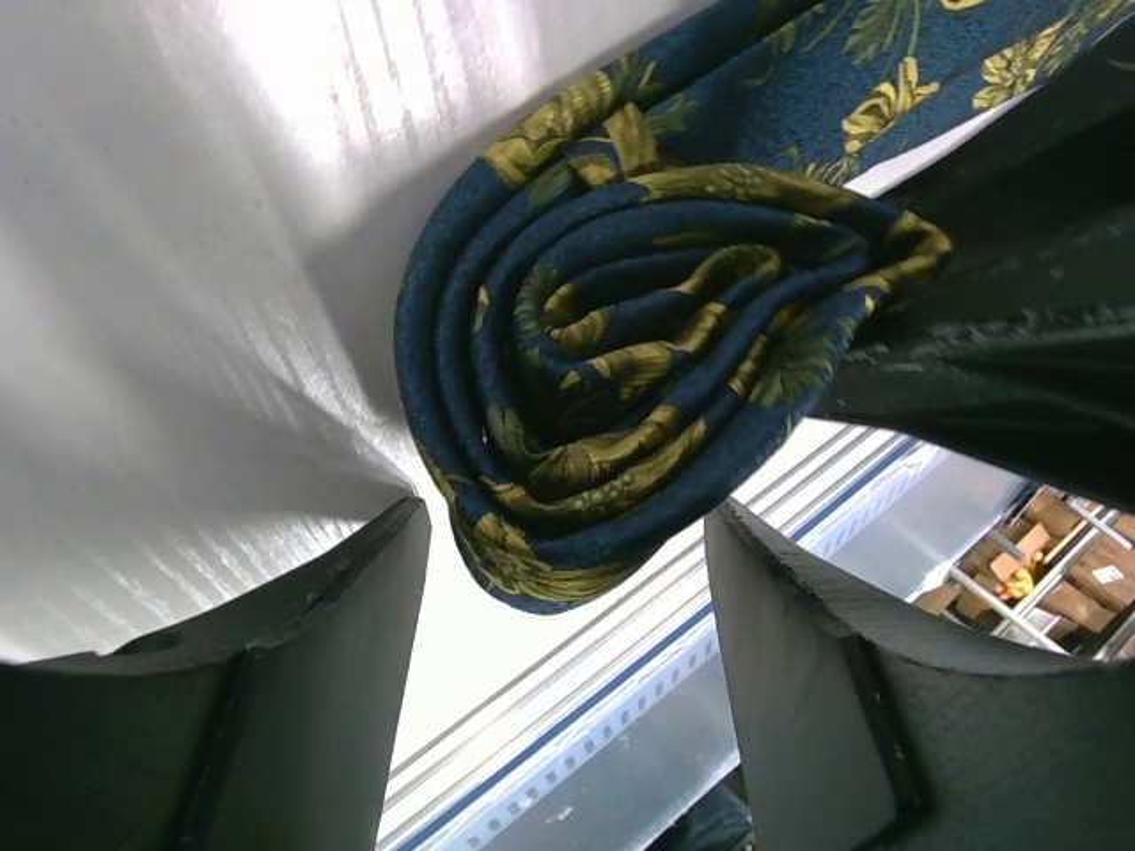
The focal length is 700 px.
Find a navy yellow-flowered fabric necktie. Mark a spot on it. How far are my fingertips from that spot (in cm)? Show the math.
Where the fingertips would meet: pixel (564, 504), depth: about 14.9 cm
Navy yellow-flowered fabric necktie: pixel (641, 288), depth: about 11.7 cm
Ahead = object depth - fingertip depth = 11.7 - 14.9 = -3.2 cm
Right of the fingertips: about 1.3 cm
Down from the fingertips: about -4.0 cm
Straight-line distance = sqrt(ahead^2 + right^2 + down^2) = sqrt((-3.2)^2 + 1.3^2 + (-4.0)^2) = 5.3 cm
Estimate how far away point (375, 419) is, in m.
0.127
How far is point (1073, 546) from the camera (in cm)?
382.2
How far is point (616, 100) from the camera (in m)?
0.113
